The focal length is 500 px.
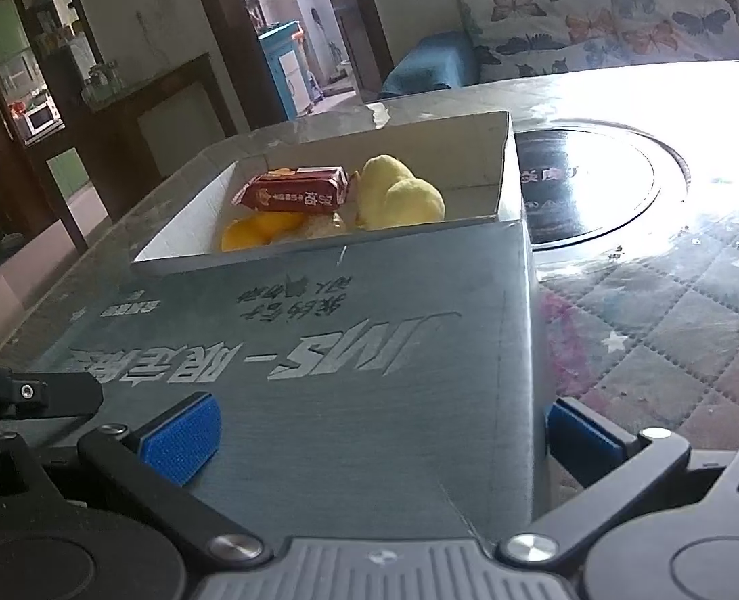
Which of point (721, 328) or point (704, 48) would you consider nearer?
point (721, 328)

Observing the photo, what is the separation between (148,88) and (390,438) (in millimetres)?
2331

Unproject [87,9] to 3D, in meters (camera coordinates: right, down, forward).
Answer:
(-1.683, -1.689, 2.251)

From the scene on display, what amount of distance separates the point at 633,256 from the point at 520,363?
8.48 inches

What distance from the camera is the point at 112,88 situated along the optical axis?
2.32m

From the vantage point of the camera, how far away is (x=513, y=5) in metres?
1.65

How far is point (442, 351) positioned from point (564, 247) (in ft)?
0.72

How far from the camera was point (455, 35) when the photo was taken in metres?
1.81

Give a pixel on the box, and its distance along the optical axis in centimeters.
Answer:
[451,156], 41.6 centimeters

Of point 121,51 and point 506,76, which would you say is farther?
point 121,51

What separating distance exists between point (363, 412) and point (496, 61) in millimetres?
1900

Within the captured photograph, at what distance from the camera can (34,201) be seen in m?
3.52

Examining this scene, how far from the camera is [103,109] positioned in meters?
1.89

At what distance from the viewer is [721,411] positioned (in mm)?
187

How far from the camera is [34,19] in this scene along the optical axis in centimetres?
243.1

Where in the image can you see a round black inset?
(593,183)

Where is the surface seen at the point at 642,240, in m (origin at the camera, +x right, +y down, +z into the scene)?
(0.186, -0.039, 0.304)

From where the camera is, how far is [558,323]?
0.27 meters
